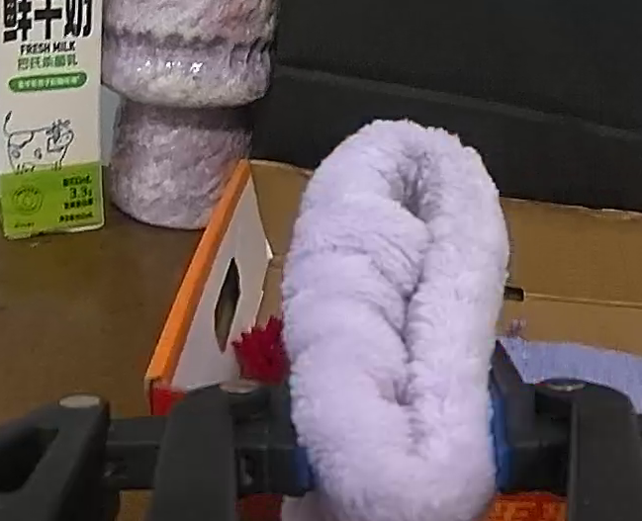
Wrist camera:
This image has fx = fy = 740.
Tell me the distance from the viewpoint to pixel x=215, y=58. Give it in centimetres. The camera is 45.1 cm from pixel x=215, y=58.
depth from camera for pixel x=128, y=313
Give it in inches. That's 16.5 in.
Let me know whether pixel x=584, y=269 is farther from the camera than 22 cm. Yes.
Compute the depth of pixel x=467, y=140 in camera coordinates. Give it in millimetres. Its depth is about 455 mm.
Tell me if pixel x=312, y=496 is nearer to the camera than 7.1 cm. No.
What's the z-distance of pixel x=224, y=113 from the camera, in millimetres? Somewhere near 485 mm.
